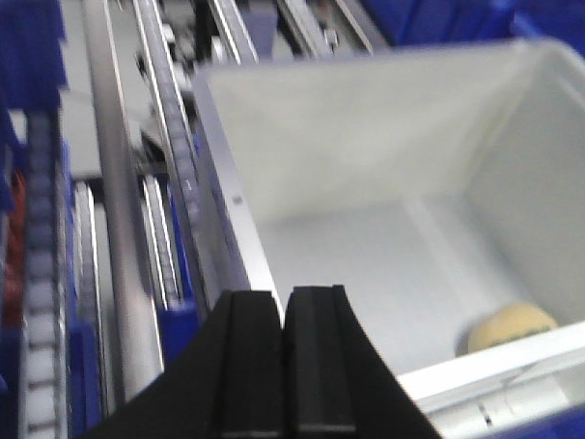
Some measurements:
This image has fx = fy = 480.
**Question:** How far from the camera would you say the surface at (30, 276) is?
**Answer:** Approximately 0.49 m.

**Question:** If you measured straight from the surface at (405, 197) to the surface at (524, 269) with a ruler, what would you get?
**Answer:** approx 0.16 m

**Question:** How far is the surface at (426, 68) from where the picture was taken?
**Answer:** Close to 0.45 m.

